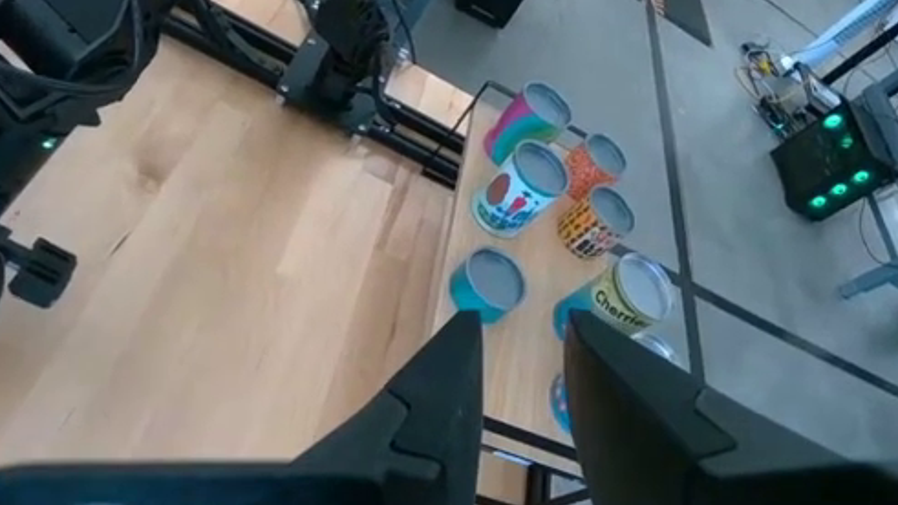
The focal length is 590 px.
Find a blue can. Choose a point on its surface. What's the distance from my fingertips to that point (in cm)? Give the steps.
Where the fingertips would meet: at (515, 340), depth ≈ 10.9 cm
Blue can: at (485, 279), depth ≈ 53.0 cm
Ahead = object depth − fingertip depth = 53.0 − 10.9 = 42.1 cm
Right of the fingertips ≈ 1.4 cm
Down from the fingertips ≈ 1.7 cm
Distance = √(ahead² + right² + down²) = √(42.1² + 1.4² + 1.7²) = 42.2 cm
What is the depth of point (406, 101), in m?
0.874
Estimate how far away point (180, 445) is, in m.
0.503
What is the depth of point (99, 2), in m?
0.361
